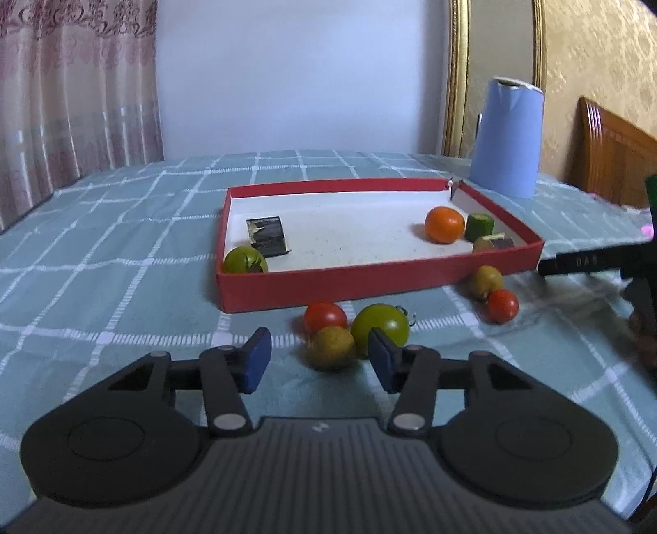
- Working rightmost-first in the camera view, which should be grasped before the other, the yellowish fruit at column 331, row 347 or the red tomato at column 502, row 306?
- the red tomato
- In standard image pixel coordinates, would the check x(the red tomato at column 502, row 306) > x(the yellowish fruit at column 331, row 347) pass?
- yes
